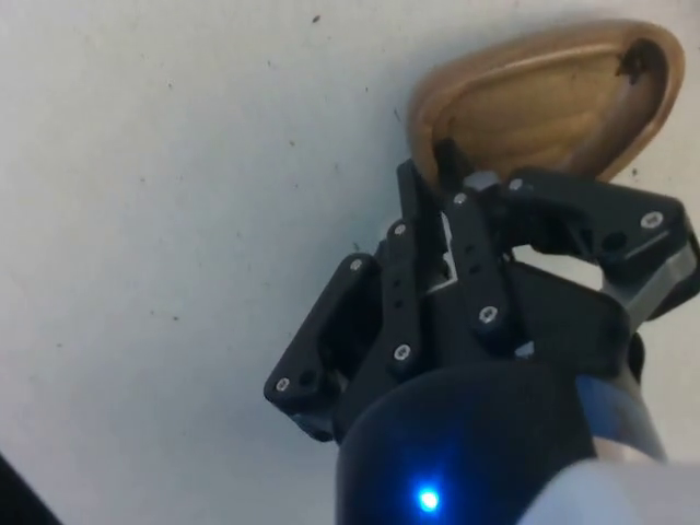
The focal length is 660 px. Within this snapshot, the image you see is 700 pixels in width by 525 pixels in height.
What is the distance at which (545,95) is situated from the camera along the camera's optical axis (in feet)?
0.749

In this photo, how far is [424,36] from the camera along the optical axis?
0.856ft

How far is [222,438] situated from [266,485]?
5.2 cm

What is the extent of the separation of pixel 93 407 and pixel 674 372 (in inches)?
13.52

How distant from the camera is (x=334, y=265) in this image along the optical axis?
335 millimetres

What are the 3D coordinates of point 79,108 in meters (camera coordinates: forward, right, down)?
(0.300, -0.122, -0.074)

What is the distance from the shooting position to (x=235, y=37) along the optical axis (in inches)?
10.67

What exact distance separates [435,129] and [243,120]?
3.89 inches

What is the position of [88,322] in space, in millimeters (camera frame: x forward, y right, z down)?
(381, -151, 27)

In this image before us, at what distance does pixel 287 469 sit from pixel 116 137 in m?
0.245

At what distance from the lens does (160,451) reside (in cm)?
44.8

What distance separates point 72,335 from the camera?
389 millimetres

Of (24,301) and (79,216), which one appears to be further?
(24,301)

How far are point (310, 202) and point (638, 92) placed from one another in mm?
148

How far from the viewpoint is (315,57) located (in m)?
0.272

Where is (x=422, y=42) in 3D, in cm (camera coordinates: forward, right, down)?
(26.2, 2.7, -9.1)

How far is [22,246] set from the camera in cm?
35.3

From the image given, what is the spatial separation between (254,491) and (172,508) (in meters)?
0.071

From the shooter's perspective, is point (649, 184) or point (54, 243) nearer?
point (649, 184)

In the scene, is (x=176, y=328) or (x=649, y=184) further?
(x=176, y=328)

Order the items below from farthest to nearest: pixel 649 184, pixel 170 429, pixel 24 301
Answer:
pixel 170 429 → pixel 24 301 → pixel 649 184

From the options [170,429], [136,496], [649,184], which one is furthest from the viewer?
[136,496]

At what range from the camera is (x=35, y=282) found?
1.205ft
